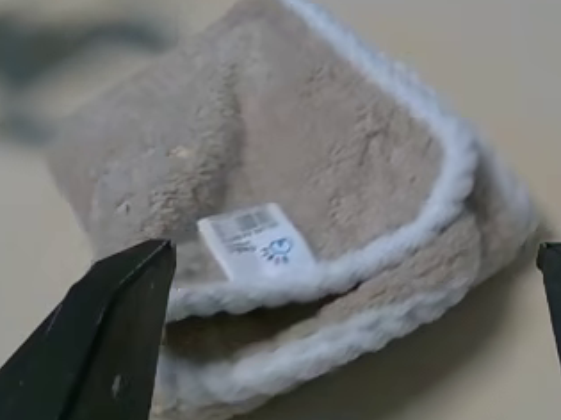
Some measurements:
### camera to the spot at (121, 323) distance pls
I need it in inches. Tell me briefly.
The z-distance from the camera to the spot at (121, 323) is 3.9 inches.

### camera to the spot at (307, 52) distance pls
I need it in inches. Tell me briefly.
The z-distance from the camera to the spot at (307, 52) is 9.9 inches.

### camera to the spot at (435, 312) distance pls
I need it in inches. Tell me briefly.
The z-distance from the camera to the spot at (435, 312) is 7.5 inches.

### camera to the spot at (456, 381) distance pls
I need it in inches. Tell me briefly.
The z-distance from the camera to the spot at (456, 381) is 8.0 inches.

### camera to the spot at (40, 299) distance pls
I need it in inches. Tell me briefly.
The z-distance from the camera to the spot at (40, 299) is 10.6 inches.

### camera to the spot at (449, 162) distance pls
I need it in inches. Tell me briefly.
The z-distance from the camera to the spot at (449, 162) is 8.0 inches.

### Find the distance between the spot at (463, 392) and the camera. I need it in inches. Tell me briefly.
Relative to the camera, the spot at (463, 392) sits at a depth of 7.9 inches.

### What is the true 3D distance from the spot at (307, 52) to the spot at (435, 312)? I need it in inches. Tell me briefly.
Taking depth into account, the spot at (307, 52) and the spot at (435, 312) are 4.3 inches apart.

